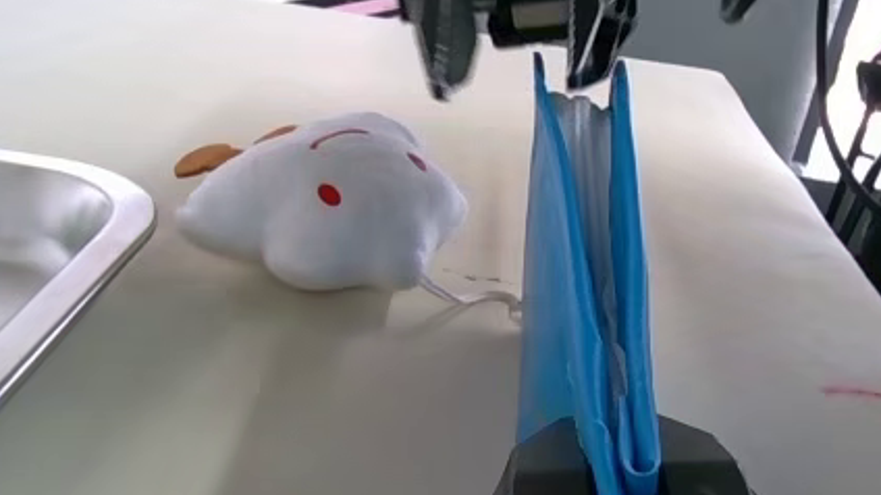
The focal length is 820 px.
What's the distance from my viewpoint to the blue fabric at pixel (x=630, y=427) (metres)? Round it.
0.08 m
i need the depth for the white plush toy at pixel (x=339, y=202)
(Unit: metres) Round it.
0.23 m
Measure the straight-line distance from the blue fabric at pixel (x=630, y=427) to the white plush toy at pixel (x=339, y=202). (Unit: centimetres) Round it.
17 cm
